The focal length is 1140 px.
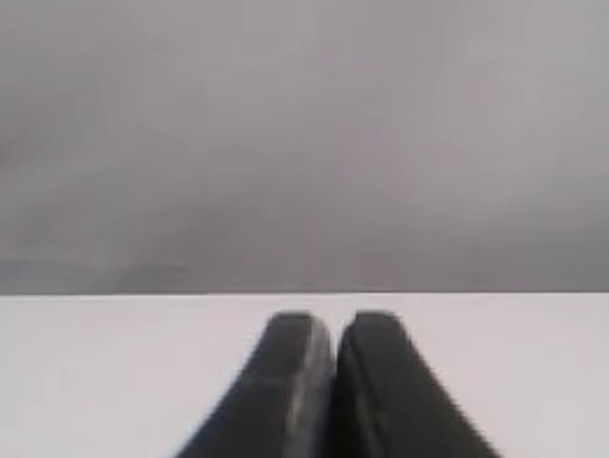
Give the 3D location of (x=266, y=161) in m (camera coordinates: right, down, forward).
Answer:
(-0.028, -0.049, 0.831)

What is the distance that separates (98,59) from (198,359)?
270 mm

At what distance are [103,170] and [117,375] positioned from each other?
0.244 m

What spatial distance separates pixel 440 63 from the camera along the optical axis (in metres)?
0.775

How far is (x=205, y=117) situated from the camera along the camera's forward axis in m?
0.830

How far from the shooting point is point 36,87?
0.850m

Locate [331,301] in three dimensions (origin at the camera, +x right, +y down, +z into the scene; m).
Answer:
(0.017, 0.046, 0.737)

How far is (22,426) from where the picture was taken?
615 mm

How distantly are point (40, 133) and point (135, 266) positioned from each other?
0.125 metres

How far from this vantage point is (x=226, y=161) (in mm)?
839

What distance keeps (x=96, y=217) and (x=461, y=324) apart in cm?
32.3

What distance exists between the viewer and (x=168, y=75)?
0.825 m

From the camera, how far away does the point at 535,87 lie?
765mm

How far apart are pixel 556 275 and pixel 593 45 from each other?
0.166 metres

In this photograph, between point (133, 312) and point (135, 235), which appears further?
point (135, 235)

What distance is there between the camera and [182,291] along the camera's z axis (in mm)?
888

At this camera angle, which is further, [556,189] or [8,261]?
[8,261]

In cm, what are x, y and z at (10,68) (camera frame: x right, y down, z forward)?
(-21.8, -11.9, 84.8)

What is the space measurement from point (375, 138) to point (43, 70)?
0.827 ft

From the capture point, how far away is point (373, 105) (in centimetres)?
79.6
